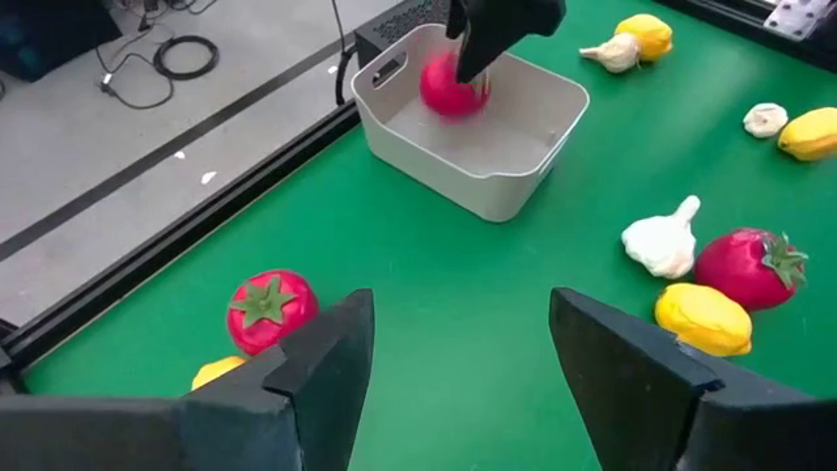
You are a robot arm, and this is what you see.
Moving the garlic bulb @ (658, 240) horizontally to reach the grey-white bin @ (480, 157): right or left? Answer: Left
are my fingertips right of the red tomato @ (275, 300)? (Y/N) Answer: Y
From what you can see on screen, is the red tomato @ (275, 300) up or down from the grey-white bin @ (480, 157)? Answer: Down
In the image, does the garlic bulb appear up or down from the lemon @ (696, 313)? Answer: Up
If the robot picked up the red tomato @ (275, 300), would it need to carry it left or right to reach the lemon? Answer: Right
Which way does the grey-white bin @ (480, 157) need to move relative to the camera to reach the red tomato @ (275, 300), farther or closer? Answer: Closer
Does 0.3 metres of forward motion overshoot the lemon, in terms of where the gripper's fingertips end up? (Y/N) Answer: Y
